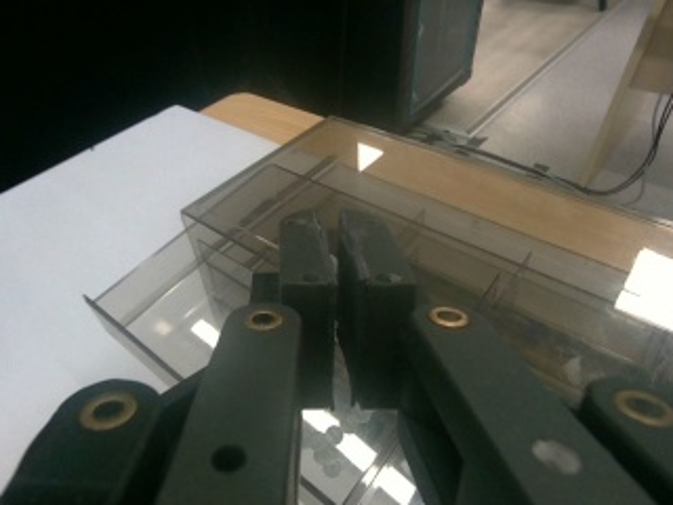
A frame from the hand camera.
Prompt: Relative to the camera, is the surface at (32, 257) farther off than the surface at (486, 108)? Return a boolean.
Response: False

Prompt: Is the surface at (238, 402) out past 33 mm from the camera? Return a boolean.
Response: True

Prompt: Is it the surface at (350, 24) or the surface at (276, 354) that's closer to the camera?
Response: surface at (276, 354)

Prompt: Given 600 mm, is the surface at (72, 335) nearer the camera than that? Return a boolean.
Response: True

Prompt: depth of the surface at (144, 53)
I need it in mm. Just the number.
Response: 890

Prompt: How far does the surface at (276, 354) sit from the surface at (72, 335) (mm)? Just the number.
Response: 308

